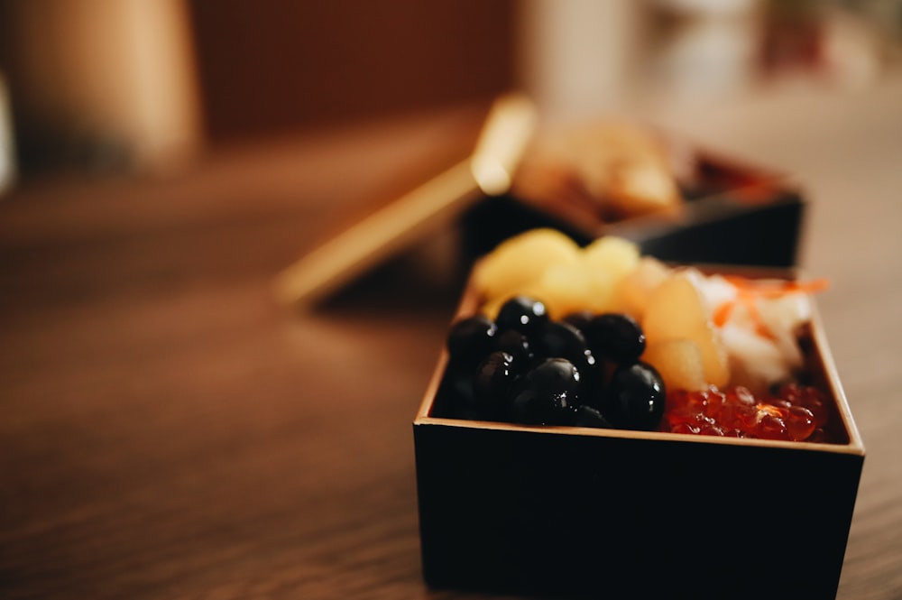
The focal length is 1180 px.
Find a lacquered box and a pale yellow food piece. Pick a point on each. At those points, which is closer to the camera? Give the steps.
Lacquered box: pixel (684, 236), depth: about 31.6 cm
Pale yellow food piece: pixel (686, 323), depth: about 23.9 cm
Comparison: 23.9 < 31.6
Closer to the camera: pale yellow food piece
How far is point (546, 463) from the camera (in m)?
0.22
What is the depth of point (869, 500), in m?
0.25
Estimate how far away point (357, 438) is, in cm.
27.9
